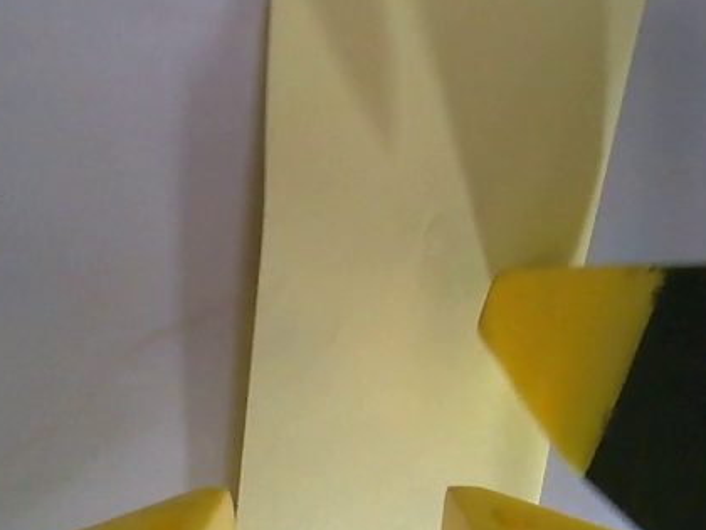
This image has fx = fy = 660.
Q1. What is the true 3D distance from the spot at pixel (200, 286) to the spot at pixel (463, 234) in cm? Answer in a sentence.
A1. The vector from the spot at pixel (200, 286) to the spot at pixel (463, 234) has a length of 6.1 cm.

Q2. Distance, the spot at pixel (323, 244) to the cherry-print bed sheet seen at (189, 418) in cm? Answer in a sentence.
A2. I don't see the cherry-print bed sheet anywhere in the frame.

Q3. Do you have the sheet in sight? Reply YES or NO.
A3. YES

